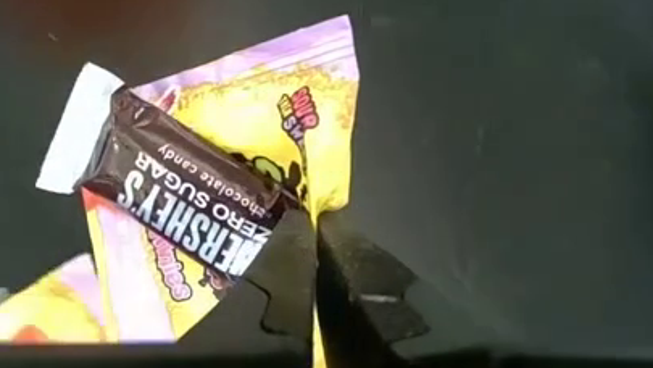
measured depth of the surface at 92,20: 22 centimetres
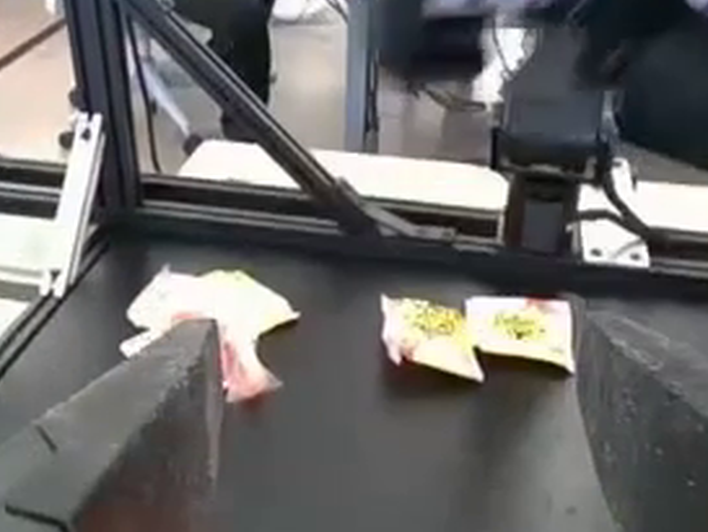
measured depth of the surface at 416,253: 68 centimetres
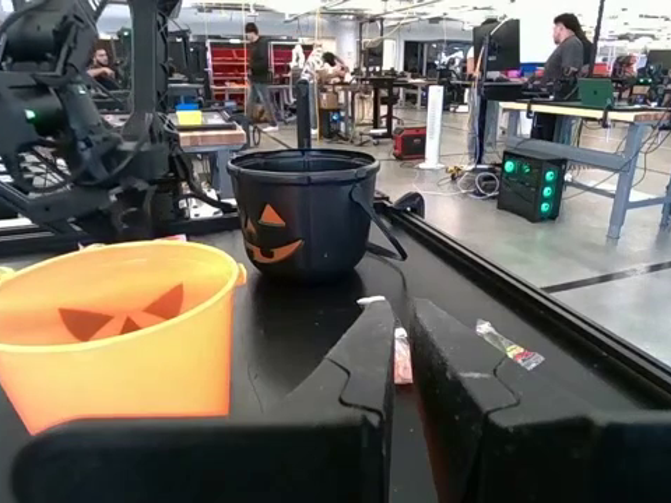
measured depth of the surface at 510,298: 49 centimetres
